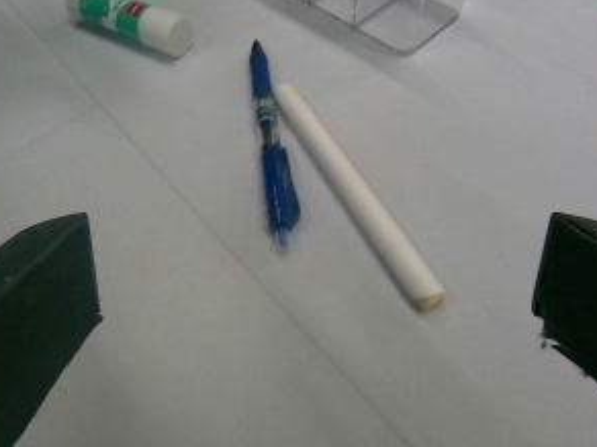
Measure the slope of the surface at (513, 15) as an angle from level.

0°

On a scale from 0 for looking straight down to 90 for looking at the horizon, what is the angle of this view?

30°

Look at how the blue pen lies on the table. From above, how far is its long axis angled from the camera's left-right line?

82°

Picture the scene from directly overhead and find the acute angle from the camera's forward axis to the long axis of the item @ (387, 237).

23°

